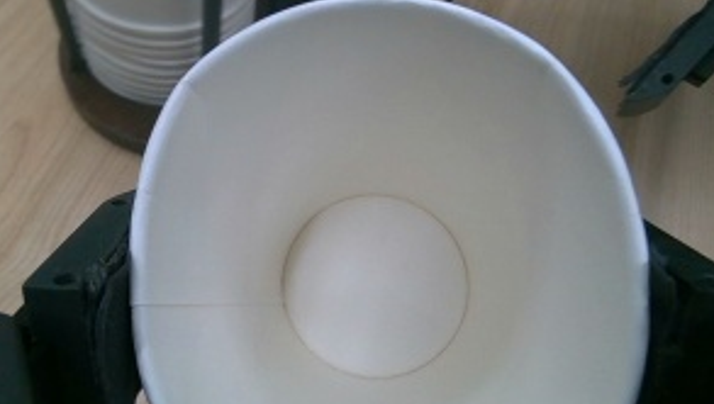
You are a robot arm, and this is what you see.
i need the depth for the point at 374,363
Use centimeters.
11.2 cm
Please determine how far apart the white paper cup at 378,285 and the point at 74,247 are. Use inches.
2.6 in
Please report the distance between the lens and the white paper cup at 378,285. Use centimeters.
11.8 cm
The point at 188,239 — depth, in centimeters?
8.3 cm
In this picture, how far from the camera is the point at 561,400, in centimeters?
7.8 cm
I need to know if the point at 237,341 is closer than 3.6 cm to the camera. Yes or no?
no
